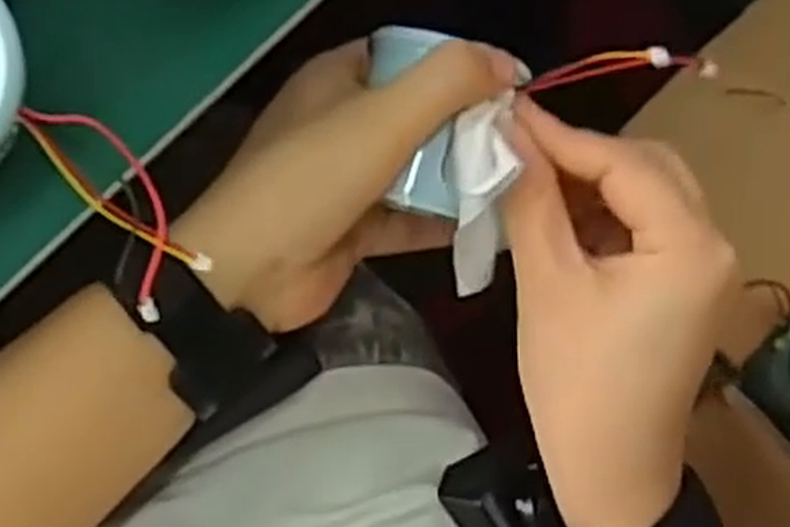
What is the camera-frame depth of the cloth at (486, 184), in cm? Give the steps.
Edge pixels: (482, 103), (487, 288)
Actual span parallel to the image plane ~ 6.2 cm
Span in the image = sqrt((487 - 482)**2 + (288 - 103)**2) = 185 px
Focal length ~ 1070 px
Distance = focal length * actual span / span in the image = 1070 * 6.2 / 185 = 35.9 cm
